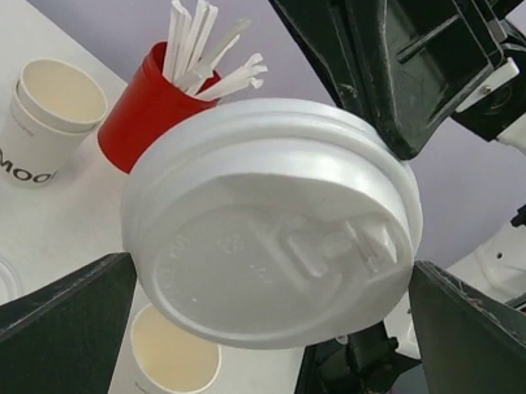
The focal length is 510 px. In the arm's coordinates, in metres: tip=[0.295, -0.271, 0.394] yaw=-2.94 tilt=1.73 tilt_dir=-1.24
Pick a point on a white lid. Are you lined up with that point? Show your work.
White lid: at (272, 215)
Spot straight below the gripper: (269, 267)
Offset right in the picture: about -0.014 m
Offset up in the picture: about -0.007 m (as if seen from straight overhead; perspective puts the point's pixel above the landing spot)
Picture right, in the arm's axes = (cos(yaw), sin(yaw)) = (cos(-2.94), sin(-2.94)) = (-0.980, -0.200)
Picture up, in the arm's axes = (-sin(yaw), cos(yaw)) = (0.200, -0.980)
Move = offset right * picture right + offset up * picture up = -0.014 * (-0.980, -0.200) + (-0.007) * (0.200, -0.980) = (0.012, 0.010) m
Target = tip + move = (0.295, -0.271) + (0.012, 0.010) = (0.307, -0.261) m
Length of the move = sqrt(0.012^2 + 0.010^2) = 0.016 m
Lined up (within 0.02 m)? 0.016 < 0.02, so yes
